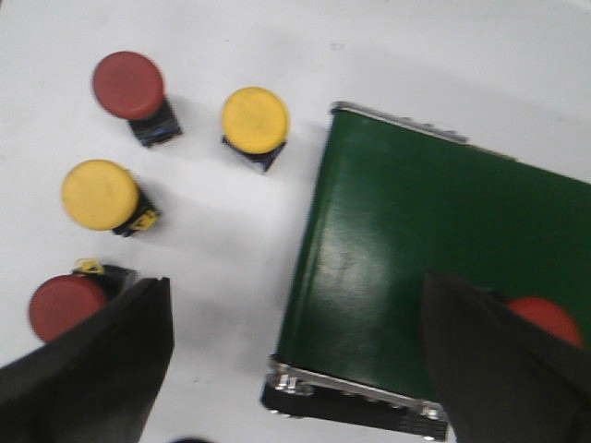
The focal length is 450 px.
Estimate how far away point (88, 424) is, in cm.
7.4
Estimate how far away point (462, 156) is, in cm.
26.7
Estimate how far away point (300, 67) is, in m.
0.34
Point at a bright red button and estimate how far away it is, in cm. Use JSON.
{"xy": [536, 309], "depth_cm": 20.5}
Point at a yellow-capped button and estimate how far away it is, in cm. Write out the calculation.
Location: (255, 117)
Edges: (255, 87), (255, 153)
Size in pixels = 153 − 87 = 66 px
Physical size ≈ 3.8 cm
Depth = focal length × physical size / size in pixels = 450 × 3.8 / 66 = 25.9 cm
